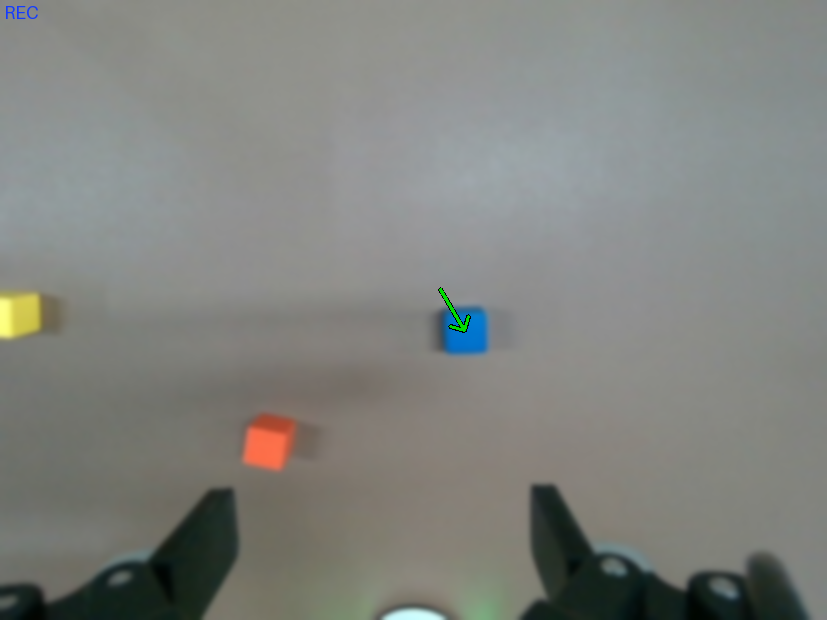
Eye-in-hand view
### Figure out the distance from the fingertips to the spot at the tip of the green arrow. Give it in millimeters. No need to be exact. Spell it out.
Four hundred thirty-seven millimetres.

